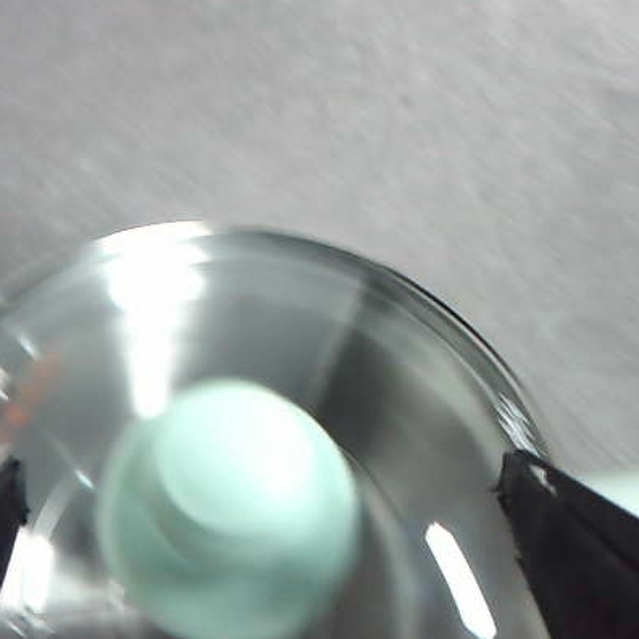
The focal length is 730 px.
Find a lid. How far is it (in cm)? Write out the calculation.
Location: (205, 460)
Endpoints: (142, 421), (317, 615)
Size in pixels = √((317 - 142)² + (615 - 421)²) = 261 px
True size ≈ 4.7 cm
Depth = focal length × true size / size in pixels = 730 × 4.7 / 261 = 13.1 cm
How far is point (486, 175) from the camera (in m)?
0.411
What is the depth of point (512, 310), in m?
0.365
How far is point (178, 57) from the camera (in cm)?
44.2
